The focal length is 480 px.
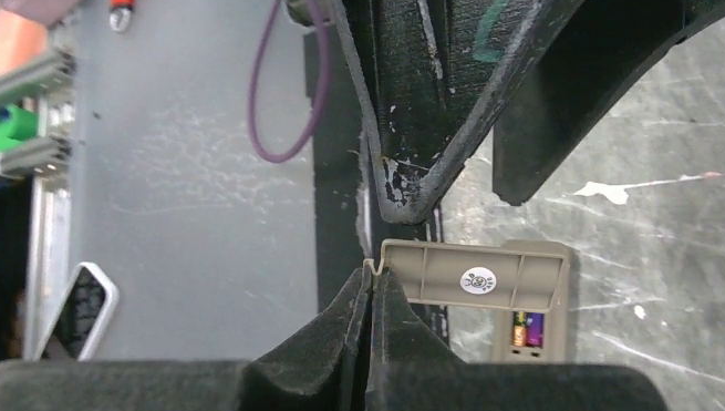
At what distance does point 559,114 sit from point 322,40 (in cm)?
33.1

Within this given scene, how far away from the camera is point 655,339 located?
29.3cm

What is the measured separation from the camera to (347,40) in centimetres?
12.3

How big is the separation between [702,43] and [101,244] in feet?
2.062

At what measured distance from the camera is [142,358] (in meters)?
0.527

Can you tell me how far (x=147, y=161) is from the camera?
22.42 inches

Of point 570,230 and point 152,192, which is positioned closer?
point 570,230

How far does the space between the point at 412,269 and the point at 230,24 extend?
0.467m

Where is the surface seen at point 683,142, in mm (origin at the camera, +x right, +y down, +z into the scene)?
(212, -42, 303)

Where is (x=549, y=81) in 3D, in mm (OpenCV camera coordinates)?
(69, -45, 173)

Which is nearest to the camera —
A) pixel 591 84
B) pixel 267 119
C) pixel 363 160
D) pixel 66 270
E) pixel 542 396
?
pixel 542 396

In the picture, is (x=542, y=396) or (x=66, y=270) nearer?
(x=542, y=396)

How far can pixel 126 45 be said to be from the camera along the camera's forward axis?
2.047 ft

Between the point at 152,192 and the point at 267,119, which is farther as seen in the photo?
the point at 152,192

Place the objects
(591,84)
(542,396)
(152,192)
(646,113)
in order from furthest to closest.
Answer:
1. (152,192)
2. (646,113)
3. (591,84)
4. (542,396)

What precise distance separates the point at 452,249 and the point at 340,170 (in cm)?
29.2

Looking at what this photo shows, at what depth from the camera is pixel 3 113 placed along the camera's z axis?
2.356 feet

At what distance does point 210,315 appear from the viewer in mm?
484

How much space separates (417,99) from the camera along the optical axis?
0.391 ft

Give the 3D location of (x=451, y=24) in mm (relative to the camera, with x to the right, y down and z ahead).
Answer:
(20, -41, 109)

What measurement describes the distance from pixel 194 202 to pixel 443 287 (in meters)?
0.424

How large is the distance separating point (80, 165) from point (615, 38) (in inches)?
25.77

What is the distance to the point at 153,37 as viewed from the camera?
1.962 ft
